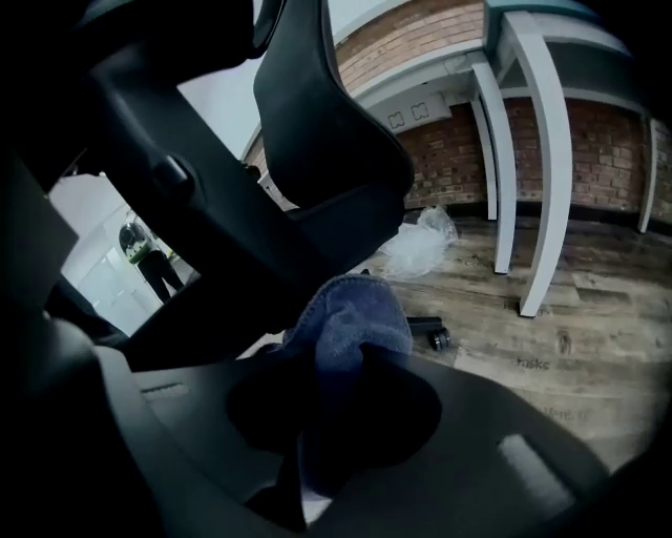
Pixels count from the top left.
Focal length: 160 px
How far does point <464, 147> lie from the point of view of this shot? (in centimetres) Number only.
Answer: 63.9
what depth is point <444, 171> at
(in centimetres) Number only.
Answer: 80.4
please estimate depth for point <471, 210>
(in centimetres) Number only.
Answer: 82.9
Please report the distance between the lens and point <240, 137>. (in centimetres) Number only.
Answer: 151.2
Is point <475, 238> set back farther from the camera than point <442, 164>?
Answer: No.
